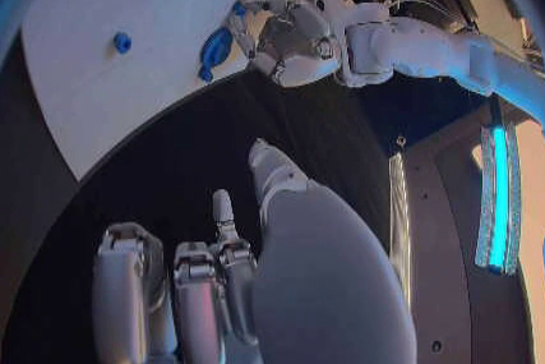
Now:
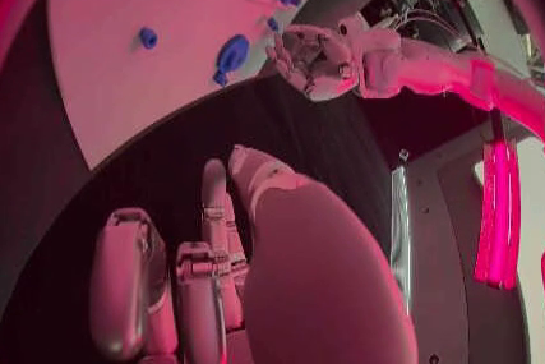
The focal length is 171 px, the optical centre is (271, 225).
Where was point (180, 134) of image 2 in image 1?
[167, 135]
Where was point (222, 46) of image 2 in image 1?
[205, 41]
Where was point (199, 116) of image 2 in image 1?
[186, 115]
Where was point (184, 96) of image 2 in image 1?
[169, 96]
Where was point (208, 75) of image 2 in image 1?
[193, 73]
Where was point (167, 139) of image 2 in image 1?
[154, 142]
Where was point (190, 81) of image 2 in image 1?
[174, 80]
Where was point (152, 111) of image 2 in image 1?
[136, 115]
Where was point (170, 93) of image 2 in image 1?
[153, 95]
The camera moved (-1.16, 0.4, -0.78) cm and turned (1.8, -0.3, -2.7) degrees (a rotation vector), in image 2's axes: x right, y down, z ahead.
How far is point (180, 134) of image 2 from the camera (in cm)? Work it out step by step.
Match in image 1: (167, 135)
Lens distortion: too large to triangulate
Estimated depth ~ 25.5 cm
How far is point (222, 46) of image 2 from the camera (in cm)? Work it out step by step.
Match in image 1: (205, 41)
Lens distortion: too large to triangulate
Estimated depth ~ 19.6 cm
